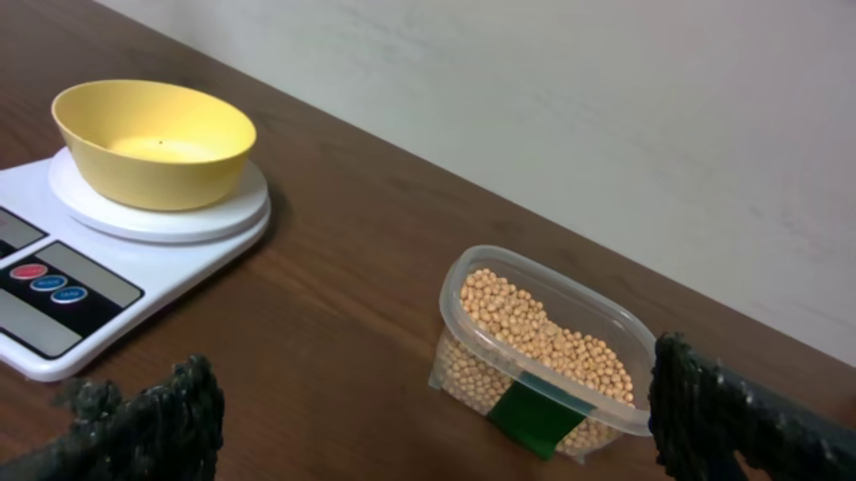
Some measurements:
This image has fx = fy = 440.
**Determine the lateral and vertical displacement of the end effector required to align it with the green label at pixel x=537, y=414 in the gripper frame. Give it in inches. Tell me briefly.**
Shift 2.7 inches right and 5.4 inches down.

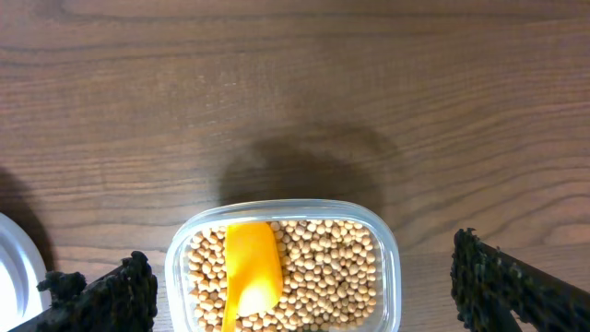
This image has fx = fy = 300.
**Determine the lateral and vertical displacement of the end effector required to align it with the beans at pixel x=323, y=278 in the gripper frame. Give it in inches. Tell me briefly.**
Shift 0.9 inches right and 3.9 inches down.

